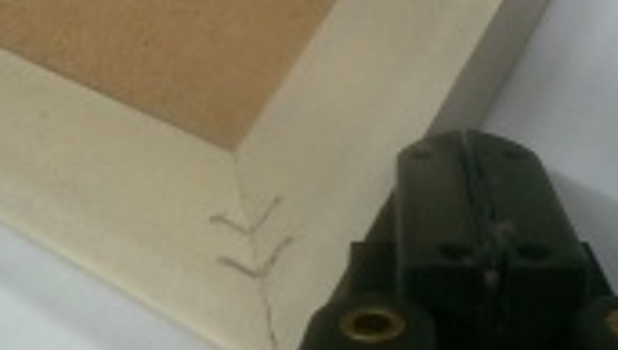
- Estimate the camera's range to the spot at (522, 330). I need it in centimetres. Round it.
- 8 centimeters.
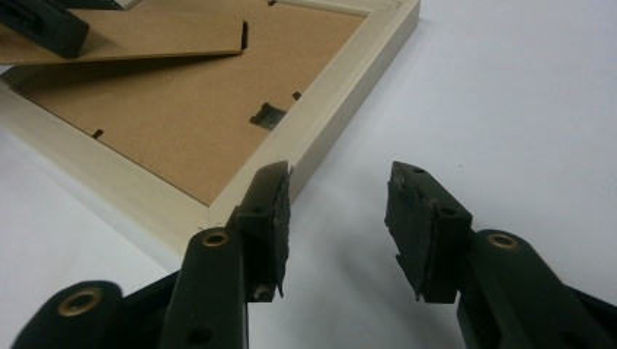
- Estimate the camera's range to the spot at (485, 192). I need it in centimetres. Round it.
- 14 centimeters.
